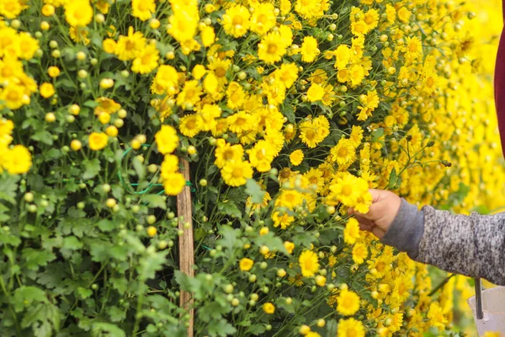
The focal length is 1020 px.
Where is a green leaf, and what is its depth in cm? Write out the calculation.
Location: (28, 296)
Edge pixels: (13, 300), (45, 292)
Span in pixels = √((45 - 13)² + (300 - 292)²) = 33 px
Real span ≈ 4.5 cm
Distance from the camera = focal length × real span / span in pixels = 1020 × 4.5 / 33 = 139.1 cm
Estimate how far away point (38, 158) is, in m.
1.496
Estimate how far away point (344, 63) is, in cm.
177.0
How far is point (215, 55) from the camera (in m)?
1.632
